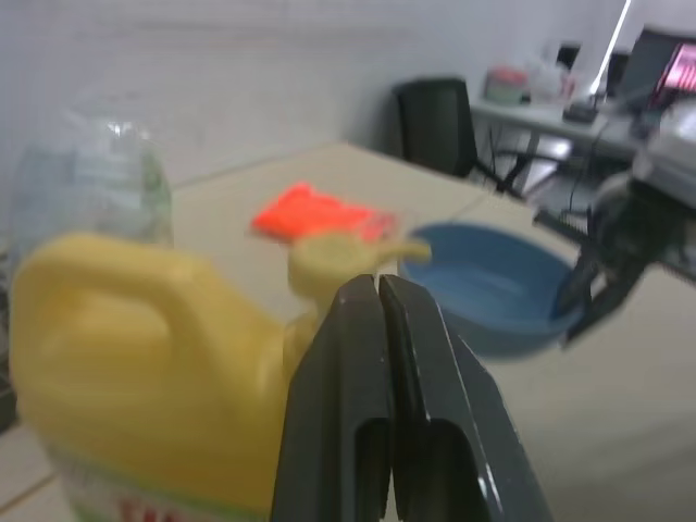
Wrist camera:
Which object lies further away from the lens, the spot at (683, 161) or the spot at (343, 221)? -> the spot at (343, 221)
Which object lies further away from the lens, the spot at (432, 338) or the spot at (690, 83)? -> the spot at (690, 83)
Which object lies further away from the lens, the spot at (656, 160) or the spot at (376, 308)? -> the spot at (656, 160)
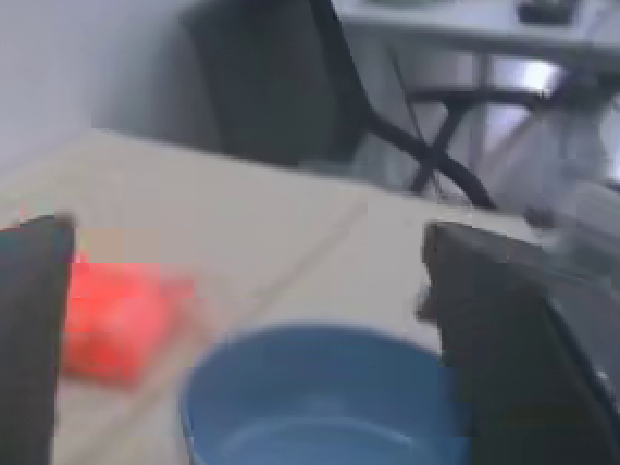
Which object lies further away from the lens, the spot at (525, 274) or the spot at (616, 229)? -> the spot at (616, 229)
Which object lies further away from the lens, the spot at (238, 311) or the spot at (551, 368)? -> the spot at (238, 311)
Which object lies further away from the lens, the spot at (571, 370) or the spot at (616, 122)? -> the spot at (616, 122)
